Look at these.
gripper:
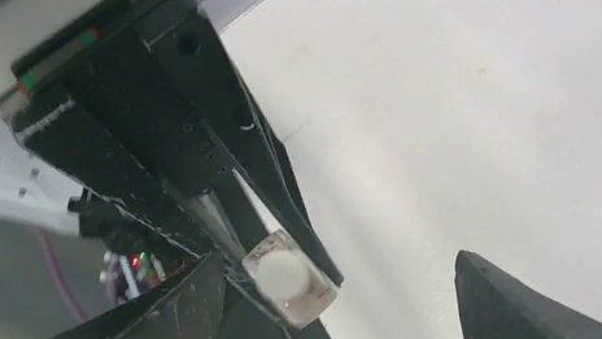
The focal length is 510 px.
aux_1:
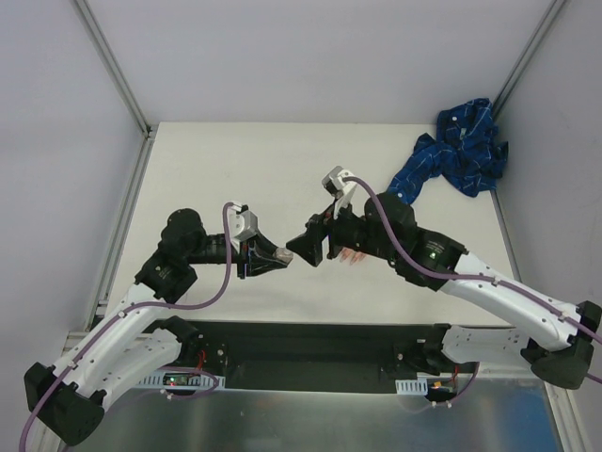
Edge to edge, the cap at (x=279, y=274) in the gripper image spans 2 centimeters.
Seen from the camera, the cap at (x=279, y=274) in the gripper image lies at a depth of 19 centimeters.
